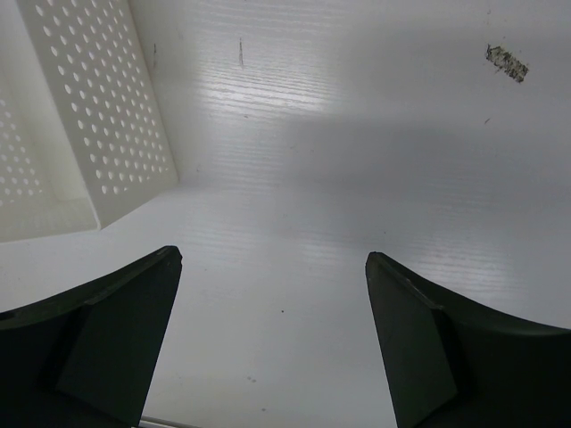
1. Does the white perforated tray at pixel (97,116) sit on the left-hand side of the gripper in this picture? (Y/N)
Y.
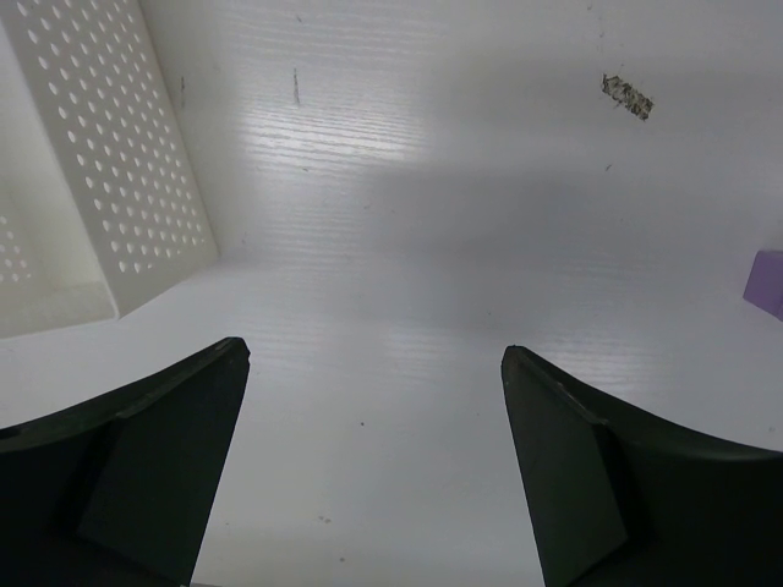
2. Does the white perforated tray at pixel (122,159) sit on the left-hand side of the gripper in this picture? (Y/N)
Y.
